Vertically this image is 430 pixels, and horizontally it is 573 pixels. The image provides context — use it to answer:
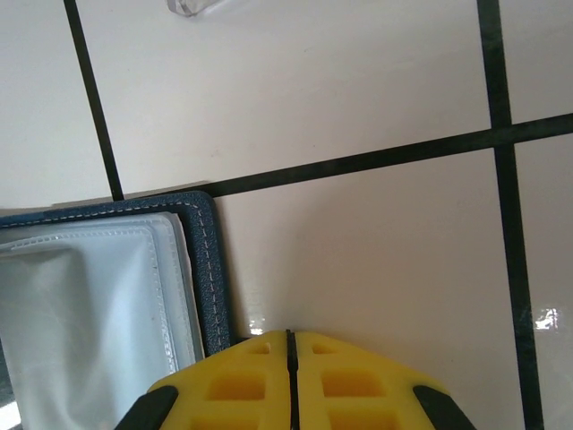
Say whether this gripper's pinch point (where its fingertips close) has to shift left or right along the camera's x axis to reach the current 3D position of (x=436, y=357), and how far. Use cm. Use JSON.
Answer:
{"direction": "right", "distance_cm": 3.5}

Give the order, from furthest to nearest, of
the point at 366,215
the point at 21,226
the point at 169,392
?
the point at 21,226, the point at 366,215, the point at 169,392

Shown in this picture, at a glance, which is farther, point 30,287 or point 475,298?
point 30,287

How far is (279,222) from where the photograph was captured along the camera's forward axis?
0.297 ft

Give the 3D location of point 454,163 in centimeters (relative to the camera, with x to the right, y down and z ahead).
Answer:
(3.7, -1.2, 7.7)

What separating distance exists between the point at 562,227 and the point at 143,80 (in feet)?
0.347

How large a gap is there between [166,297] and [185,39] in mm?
66

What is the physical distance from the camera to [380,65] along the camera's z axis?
0.255 feet

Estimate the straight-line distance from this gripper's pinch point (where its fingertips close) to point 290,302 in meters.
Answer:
0.012

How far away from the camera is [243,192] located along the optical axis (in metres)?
0.092

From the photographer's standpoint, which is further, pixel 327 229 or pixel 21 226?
pixel 21 226

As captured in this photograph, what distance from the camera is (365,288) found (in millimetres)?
88

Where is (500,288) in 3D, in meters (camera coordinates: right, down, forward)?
(0.048, 0.016, 0.079)

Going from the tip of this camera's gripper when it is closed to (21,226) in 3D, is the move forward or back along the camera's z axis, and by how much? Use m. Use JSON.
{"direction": "forward", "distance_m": 0.018}

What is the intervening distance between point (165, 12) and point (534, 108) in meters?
0.089

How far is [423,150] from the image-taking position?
0.258ft

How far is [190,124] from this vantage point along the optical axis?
9.2 cm

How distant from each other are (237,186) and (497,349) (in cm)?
7.4

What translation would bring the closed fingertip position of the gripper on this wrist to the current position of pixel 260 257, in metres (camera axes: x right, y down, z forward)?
(-0.009, -0.024, 0.001)

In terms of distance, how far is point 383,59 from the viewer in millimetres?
77

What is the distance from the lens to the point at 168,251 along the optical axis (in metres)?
0.090

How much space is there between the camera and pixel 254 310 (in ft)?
0.318

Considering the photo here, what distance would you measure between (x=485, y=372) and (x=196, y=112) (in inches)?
3.77

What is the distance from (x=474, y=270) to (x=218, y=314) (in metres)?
0.065

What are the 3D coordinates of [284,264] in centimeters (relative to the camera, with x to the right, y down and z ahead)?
(-0.1, 1.2, 9.2)

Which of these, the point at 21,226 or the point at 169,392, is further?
the point at 21,226

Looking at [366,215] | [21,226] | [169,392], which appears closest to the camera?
[169,392]
